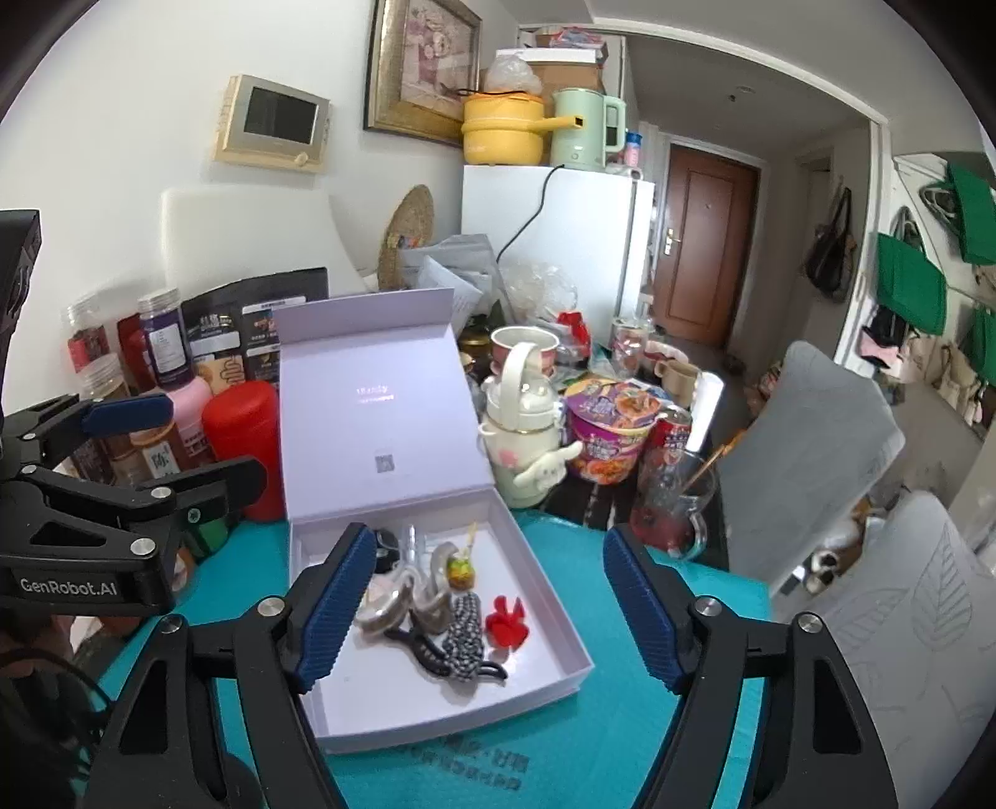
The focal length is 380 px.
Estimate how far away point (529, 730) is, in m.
0.237
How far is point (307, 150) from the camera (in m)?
0.482
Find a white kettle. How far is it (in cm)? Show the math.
Position in the image: (520, 428)
Opposite edges: (485, 443), (560, 408)
Apparent size = √((560 − 485)² + (443 − 408)²) = 83 px
Real size ≈ 9.0 cm
Distance from the camera = focal length × real size ÷ apparent size = 380 × 9.0 ÷ 83 = 41.2 cm
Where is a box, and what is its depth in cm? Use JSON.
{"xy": [378, 422], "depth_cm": 40.5}
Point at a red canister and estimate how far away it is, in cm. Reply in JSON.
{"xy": [240, 419], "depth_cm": 34.0}
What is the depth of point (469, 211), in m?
0.930
